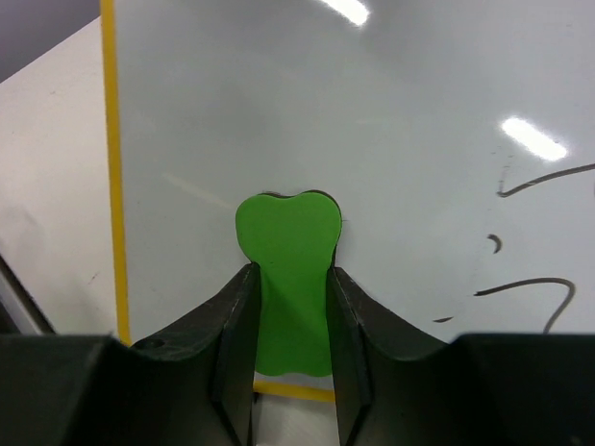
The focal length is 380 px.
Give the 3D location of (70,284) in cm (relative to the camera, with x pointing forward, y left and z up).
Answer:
(23.3, 14.1, -3.8)

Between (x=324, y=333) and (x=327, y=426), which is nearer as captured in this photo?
(x=324, y=333)

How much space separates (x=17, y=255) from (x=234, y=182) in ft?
0.613

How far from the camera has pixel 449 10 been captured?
5.16 inches

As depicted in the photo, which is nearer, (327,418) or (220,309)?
(220,309)

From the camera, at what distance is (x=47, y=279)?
0.236m

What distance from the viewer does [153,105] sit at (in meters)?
0.158

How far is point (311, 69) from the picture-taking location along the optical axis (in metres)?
0.144

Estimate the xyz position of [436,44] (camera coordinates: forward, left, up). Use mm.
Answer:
(134, -50, 64)

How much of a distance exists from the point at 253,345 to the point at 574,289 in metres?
0.116

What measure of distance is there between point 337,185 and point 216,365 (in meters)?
0.096

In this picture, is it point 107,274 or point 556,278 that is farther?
point 107,274

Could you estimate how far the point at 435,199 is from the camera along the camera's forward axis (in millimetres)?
143

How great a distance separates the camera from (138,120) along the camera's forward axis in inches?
6.33

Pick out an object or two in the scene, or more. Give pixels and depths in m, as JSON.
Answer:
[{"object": "whiteboard", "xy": [374, 108], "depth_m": 0.142}, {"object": "green eraser", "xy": [287, 309], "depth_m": 0.143}]

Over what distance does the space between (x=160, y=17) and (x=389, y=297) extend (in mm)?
146

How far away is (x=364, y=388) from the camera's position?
65mm

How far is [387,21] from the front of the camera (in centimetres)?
13.6
